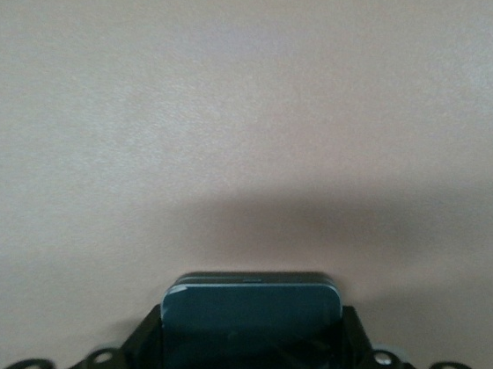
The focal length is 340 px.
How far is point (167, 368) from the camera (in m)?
0.13
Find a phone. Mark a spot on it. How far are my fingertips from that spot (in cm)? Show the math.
Where the fingertips would meet: pixel (257, 319), depth ≈ 16.4 cm
Phone: pixel (253, 338), depth ≈ 13.6 cm
Forward = object depth - fingertip depth = 13.6 - 16.4 = -2.8 cm
Right of the fingertips ≈ 0.0 cm
Down from the fingertips ≈ -0.2 cm
Straight-line distance = √(forward² + right² + down²) = √((-2.8)² + 0.0² + (-0.2)²) = 2.8 cm
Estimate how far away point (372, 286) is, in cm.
15.4
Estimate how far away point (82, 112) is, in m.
0.14
